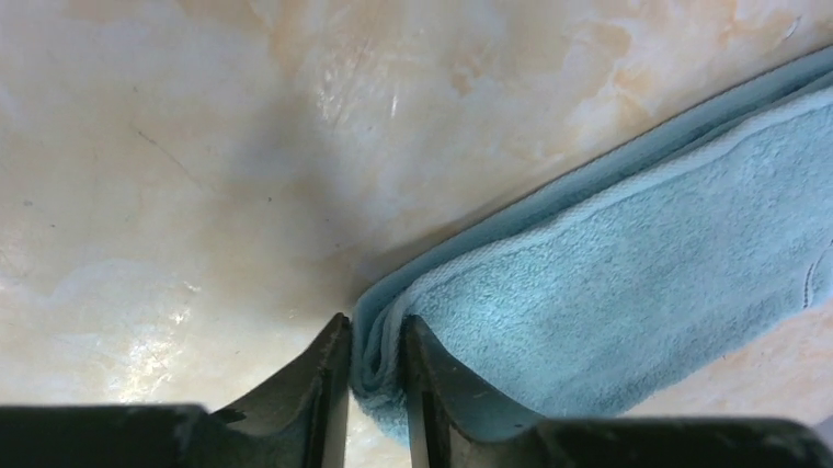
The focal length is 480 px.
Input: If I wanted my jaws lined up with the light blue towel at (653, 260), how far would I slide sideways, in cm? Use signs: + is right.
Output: 11
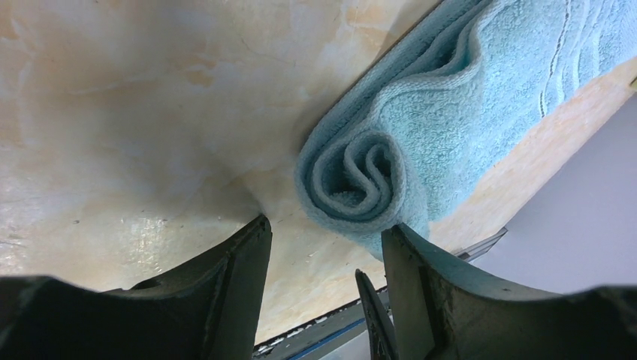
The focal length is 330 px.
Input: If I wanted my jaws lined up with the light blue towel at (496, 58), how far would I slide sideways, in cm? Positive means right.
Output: 8
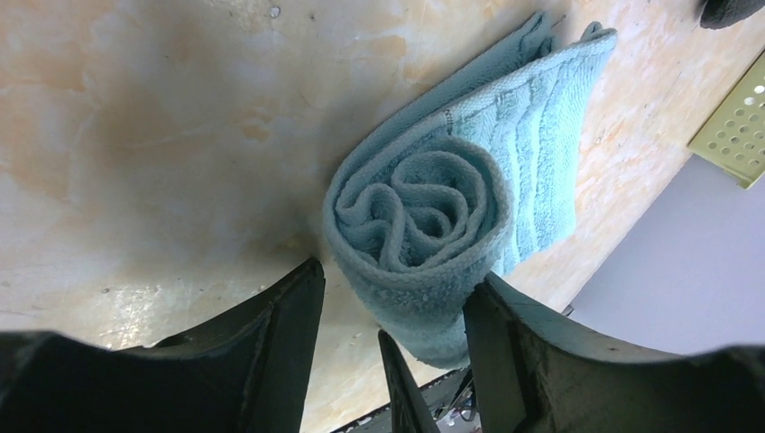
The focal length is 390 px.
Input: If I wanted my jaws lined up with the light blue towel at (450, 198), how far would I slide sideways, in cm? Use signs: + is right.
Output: 2
